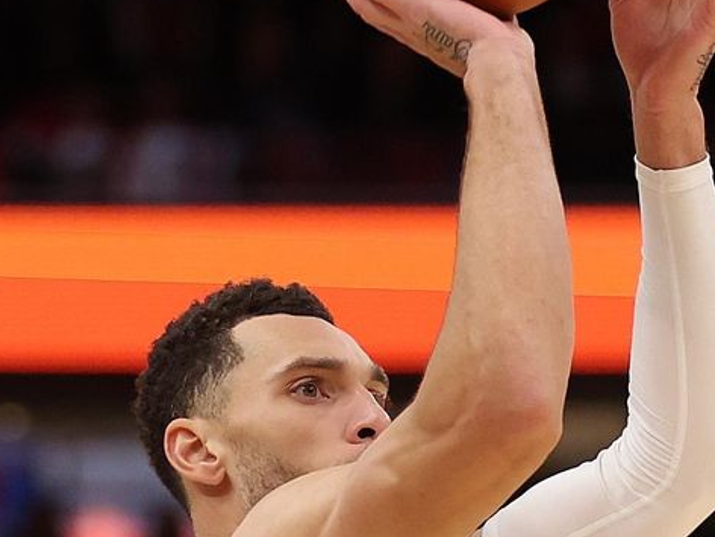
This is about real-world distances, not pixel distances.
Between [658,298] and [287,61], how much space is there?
1267 cm

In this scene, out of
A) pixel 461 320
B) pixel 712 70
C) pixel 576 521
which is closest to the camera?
pixel 461 320

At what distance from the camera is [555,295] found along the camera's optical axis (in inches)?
169

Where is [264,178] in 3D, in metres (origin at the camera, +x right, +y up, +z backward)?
(-0.37, 0.35, -16.51)

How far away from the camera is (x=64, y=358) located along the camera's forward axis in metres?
15.3

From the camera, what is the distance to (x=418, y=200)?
15.0 m

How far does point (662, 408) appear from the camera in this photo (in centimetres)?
541

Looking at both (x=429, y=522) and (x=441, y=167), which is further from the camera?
(x=441, y=167)

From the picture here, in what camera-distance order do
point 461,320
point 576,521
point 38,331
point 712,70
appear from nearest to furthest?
1. point 461,320
2. point 576,521
3. point 38,331
4. point 712,70

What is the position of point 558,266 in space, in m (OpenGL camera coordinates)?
(0.21, 0.00, -4.32)

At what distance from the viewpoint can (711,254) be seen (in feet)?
17.6

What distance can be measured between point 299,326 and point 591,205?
935 cm

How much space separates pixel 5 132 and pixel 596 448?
2.90 m

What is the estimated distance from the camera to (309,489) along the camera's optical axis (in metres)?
4.85

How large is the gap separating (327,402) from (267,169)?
11.2m

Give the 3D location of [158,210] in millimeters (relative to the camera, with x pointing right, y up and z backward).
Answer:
(-714, 209, -15087)

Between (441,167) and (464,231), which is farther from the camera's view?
(441,167)

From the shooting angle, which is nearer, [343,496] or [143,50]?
[343,496]

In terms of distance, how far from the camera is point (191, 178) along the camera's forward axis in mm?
16703

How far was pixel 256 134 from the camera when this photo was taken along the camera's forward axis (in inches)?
677

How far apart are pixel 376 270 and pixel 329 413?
9.52 metres

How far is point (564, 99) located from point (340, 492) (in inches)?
508

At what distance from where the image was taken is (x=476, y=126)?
4.45m
